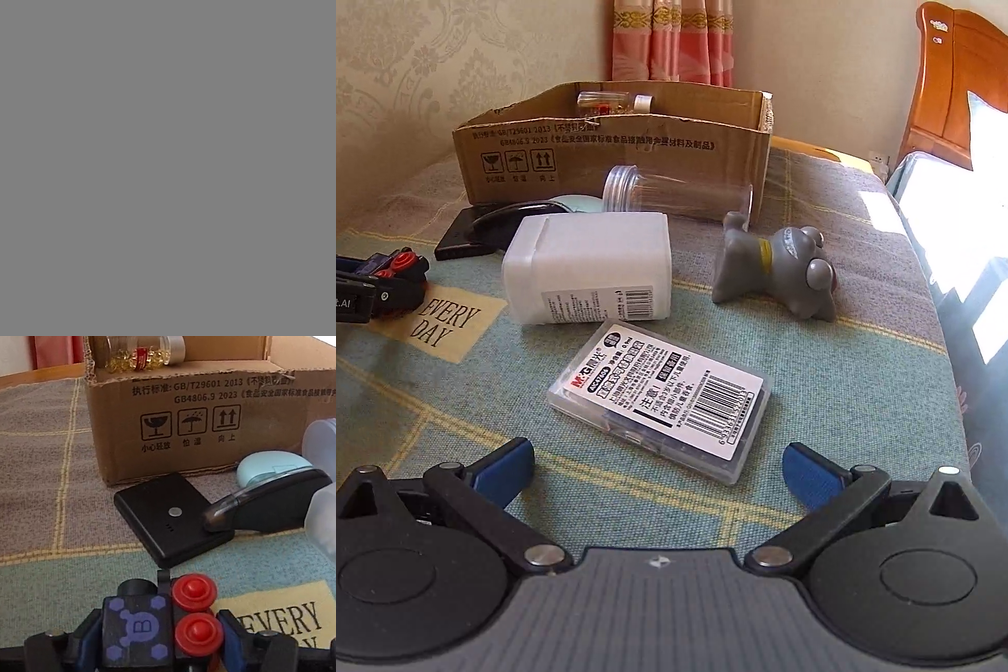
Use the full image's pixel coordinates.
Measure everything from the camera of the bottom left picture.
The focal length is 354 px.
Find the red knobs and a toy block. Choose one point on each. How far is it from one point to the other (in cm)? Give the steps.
Red knobs: at (197, 633), depth ≈ 12.5 cm
Toy block: at (138, 637), depth ≈ 12.5 cm
Offset in the image plane ≈ 2.2 cm
Depth offset = 12.5 - 12.5 = 0.0 cm
Total distance = √(offset in the image plane² + depth offset²) = √(2.2² + 0.0²) = 2.2 cm
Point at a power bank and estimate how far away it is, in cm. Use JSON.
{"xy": [173, 519], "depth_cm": 20.7}
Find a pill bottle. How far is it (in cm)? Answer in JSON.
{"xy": [145, 351], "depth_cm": 36.2}
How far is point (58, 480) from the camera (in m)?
0.25
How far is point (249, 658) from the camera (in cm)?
10.2
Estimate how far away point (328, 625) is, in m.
0.16
